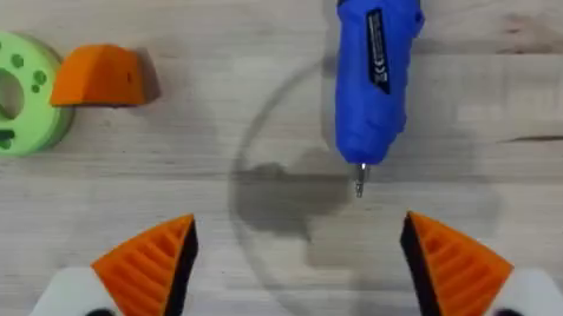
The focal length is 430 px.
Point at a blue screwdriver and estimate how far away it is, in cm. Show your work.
Position in the image: (380, 22)
Opposite edges: (335, 97), (405, 98)
Span in the image = √((405 - 335)² + (98 - 97)²) = 70 px
Actual span ≈ 4.5 cm
Distance from the camera = focal length · actual span / span in the image = 430 · 4.5 / 70 = 27.6 cm
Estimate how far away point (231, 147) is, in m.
0.329
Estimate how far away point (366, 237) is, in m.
0.337
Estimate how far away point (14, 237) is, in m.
0.357
